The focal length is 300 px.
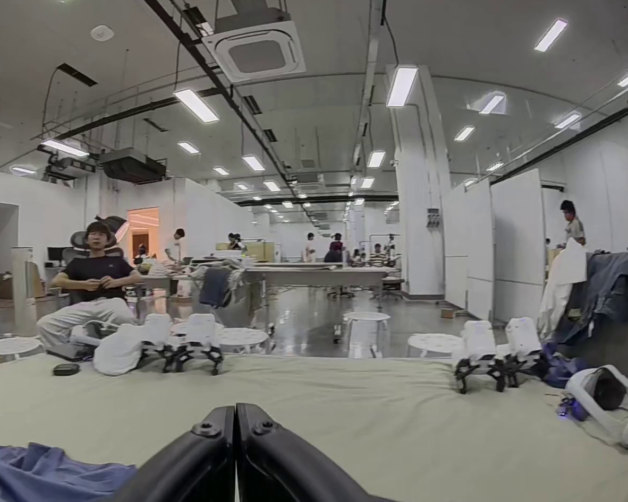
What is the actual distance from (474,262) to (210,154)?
689.1cm

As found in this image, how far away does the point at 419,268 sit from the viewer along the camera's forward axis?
5.927 metres

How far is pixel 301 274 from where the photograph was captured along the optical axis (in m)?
2.388

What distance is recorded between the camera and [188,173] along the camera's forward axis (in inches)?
303.01

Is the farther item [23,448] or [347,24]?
[347,24]

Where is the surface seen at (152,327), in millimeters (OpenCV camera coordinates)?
(-535, 255, 884)

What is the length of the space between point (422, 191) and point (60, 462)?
6.491 meters

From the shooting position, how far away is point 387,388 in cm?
76.0

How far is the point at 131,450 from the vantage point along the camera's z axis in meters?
0.388

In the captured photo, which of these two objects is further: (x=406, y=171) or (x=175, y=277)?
(x=406, y=171)

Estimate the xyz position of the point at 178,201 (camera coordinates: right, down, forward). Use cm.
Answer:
(-325.6, -126.3, 681.9)

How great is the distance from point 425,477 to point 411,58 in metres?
7.132

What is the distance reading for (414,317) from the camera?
14.506 feet

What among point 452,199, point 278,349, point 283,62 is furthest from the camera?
point 452,199

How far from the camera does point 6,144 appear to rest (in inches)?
190.91

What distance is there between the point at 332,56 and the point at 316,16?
119.9cm

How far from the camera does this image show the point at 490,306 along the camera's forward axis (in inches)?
133.78

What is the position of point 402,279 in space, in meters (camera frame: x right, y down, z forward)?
(1.874, 0.570, 6.194)

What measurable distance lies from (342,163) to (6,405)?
840.4cm

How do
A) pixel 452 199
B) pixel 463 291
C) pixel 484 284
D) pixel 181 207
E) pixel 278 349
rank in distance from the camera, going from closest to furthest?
pixel 278 349 → pixel 484 284 → pixel 463 291 → pixel 452 199 → pixel 181 207

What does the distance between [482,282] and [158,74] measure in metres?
6.994

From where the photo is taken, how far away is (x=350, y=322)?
78.60 inches

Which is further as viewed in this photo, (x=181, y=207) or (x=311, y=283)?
(x=181, y=207)
